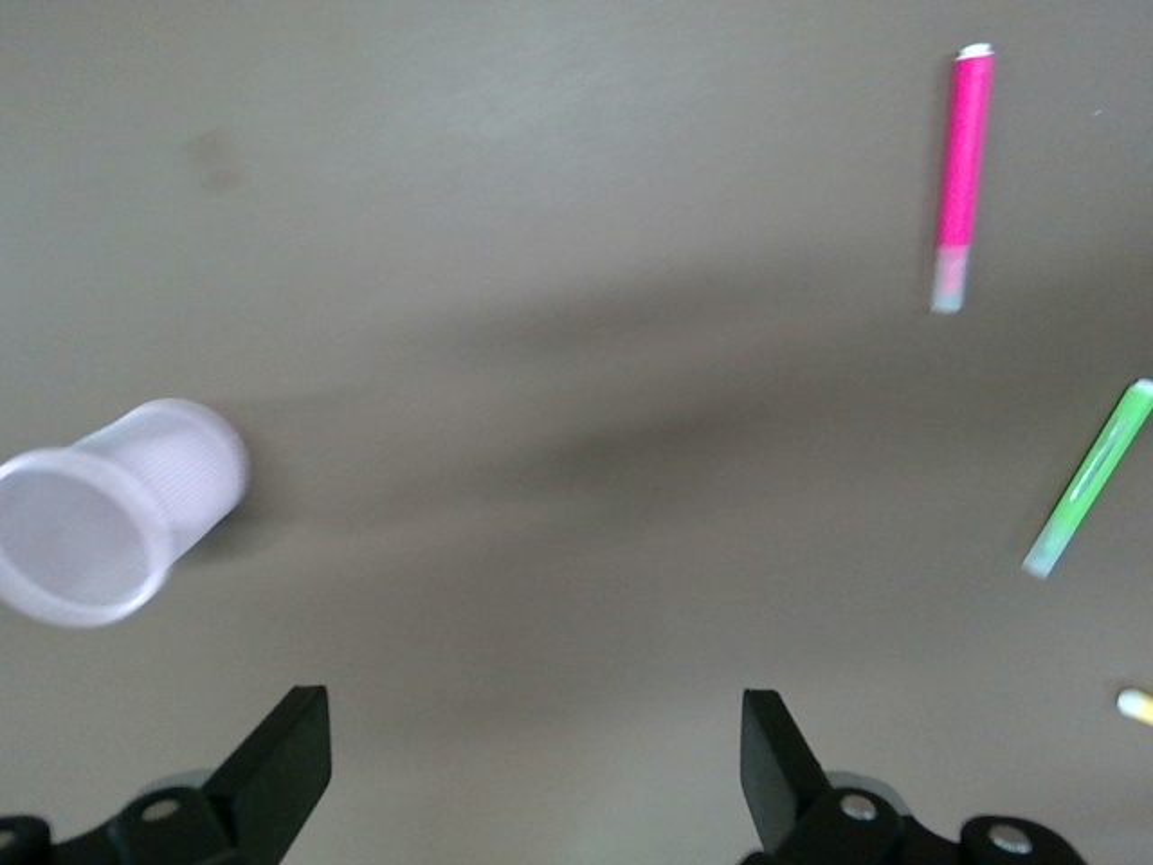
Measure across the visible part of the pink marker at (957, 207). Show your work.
True size ≈ 13.1 cm
Opposite edges: (946, 313), (976, 44)
Size in pixels = sqrt((976 - 946)^2 + (313 - 44)^2) = 271 px
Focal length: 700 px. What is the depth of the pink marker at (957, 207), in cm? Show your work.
Distance from the camera = focal length * true size / size in pixels = 700 * 13.1 / 271 = 33.8 cm
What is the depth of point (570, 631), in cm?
46.3
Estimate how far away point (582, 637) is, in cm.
46.4
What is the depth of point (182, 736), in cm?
49.6
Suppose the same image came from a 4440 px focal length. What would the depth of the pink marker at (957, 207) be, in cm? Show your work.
Distance from the camera = focal length * true size / size in pixels = 4440 * 13.1 / 271 = 214.6 cm
